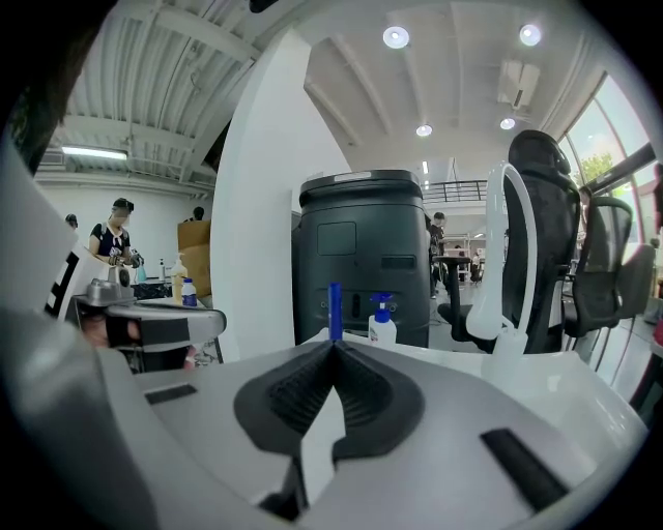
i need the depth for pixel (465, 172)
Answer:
About 409cm.
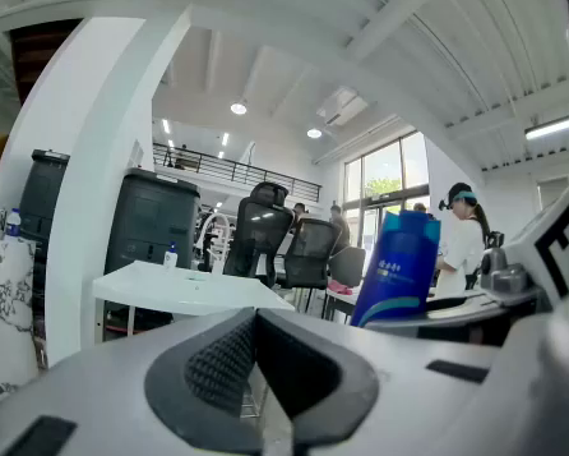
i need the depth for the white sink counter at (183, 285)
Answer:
About 74cm.
